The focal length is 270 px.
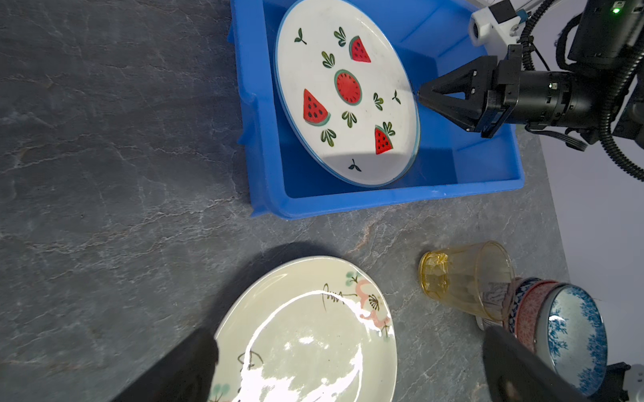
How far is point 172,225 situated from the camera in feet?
0.780

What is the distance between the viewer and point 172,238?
23.6cm

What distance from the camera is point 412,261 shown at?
1.191 ft

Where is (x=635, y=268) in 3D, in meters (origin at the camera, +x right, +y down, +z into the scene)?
(0.677, 0.137, 0.533)

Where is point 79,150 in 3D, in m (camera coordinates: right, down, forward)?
(-0.179, -0.036, 0.216)

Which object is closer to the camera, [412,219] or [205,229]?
[205,229]

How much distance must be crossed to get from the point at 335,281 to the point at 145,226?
0.178 meters

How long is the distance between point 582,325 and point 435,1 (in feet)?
1.445

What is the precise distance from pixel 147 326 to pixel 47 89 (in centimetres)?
17.9

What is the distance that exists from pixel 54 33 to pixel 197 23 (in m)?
0.104

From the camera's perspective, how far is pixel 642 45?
0.217 metres

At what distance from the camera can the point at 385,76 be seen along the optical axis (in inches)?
13.49

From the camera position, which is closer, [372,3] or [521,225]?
[372,3]

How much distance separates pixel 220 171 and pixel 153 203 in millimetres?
58

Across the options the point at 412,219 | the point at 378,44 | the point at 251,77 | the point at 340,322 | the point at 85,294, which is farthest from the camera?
the point at 412,219

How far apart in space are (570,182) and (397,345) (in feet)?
1.996

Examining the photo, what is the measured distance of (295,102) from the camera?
25.8cm

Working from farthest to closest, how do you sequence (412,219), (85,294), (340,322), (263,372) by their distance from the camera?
(412,219)
(340,322)
(263,372)
(85,294)

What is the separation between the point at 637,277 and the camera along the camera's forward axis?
53.2 centimetres

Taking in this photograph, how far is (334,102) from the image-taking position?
28.8 cm

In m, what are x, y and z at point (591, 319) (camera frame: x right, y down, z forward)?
(0.352, 0.146, 0.330)

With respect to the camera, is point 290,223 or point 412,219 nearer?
point 290,223

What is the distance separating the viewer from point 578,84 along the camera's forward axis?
10.28 inches
